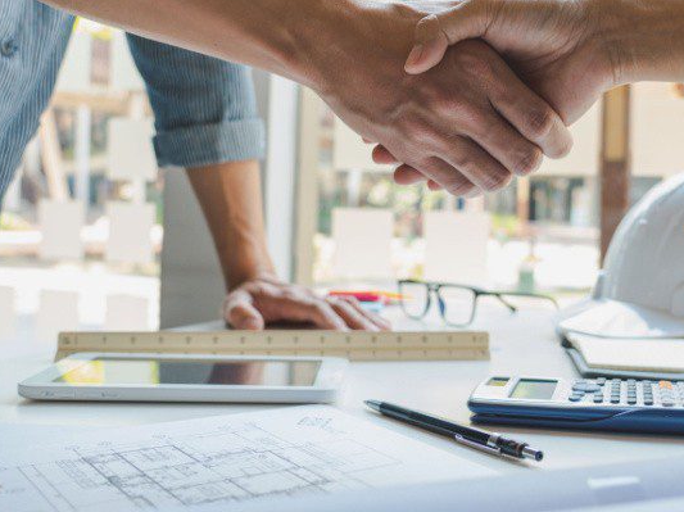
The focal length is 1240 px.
i need the depth for the calculator
Give it in centimetres. Number only.

67.0

Which one is closer to the lens, the ballpoint pen at <460, 433> or the wooden ruler, in this image?

ballpoint pen

At what distance from the camera does the white tablet appear in centimetres? Number only.

76.2

I'd like to know the distance between the ballpoint pen at <460, 433> and the wooden ruler at <288, 345>. Give it in centimetres. Number only.

27.8

The wooden ruler, length end to end in centimetres? Number only.

30.9

Longest side of the white tablet — how long in centimetres? Number only.

19.6

Quick check: the ballpoint pen at <460, 433> wider than 2 centimeters?

No.

